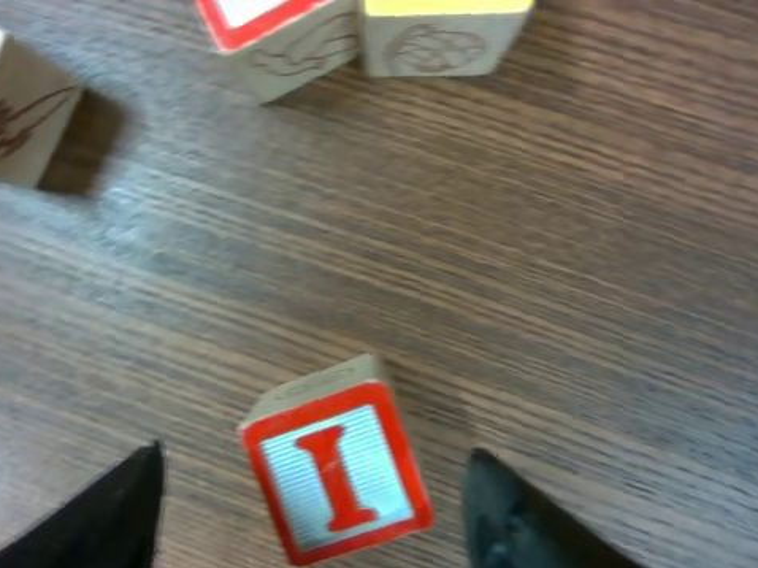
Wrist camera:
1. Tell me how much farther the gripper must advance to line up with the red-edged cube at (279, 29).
The red-edged cube at (279, 29) is 0.033m ahead.
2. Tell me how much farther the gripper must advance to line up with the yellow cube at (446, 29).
The yellow cube at (446, 29) is 0.035m ahead.
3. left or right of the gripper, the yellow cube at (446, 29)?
I'm going with right.
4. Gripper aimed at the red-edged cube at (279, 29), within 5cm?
No
